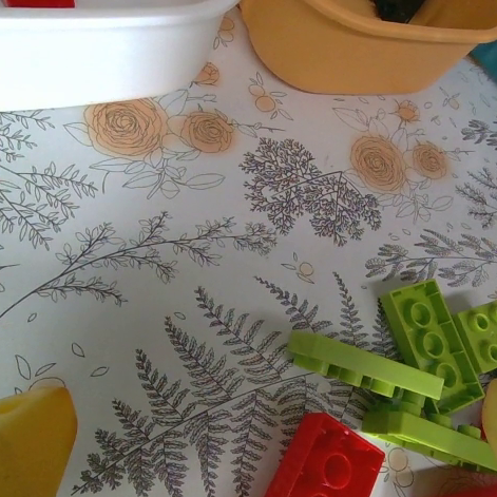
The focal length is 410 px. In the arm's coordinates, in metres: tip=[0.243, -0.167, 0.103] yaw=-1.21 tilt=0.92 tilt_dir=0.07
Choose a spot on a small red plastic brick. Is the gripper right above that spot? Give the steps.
Small red plastic brick: at (328, 469)
Where the gripper would land: (202, 418)
Offset right in the image ~ 0.046 m
Offset up in the image ~ -0.019 m
Image right, in the arm's axes = (cos(yaw), sin(yaw)) = (cos(-1.21), sin(-1.21)) = (0.353, -0.936)
Image up, in the arm's axes = (-sin(yaw), cos(yaw)) = (0.936, 0.353)
Move = offset right * image right + offset up * image up = 0.046 * (0.353, -0.936) + (-0.019) * (0.936, 0.353) = (-0.002, -0.050) m
Target = tip + move = (0.243, -0.167) + (-0.002, -0.050) = (0.241, -0.217) m
Distance to move = sqrt((-0.002)**2 + (-0.050)**2) = 0.050 m
Lined up (within 0.02 m)? 0.050 >= 0.02, so no
